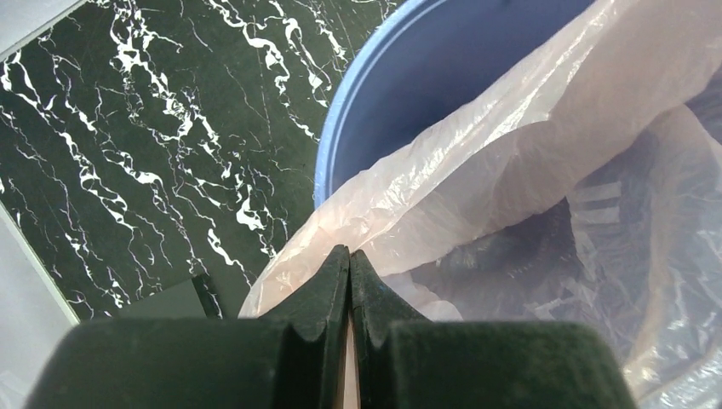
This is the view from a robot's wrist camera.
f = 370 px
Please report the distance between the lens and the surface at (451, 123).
145 mm.

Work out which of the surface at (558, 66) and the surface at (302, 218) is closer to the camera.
The surface at (558, 66).

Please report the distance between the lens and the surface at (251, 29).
460 mm.

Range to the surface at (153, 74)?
463 mm.

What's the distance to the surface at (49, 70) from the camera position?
467 mm.

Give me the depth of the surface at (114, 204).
466 mm.

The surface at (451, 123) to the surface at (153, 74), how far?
454 mm.

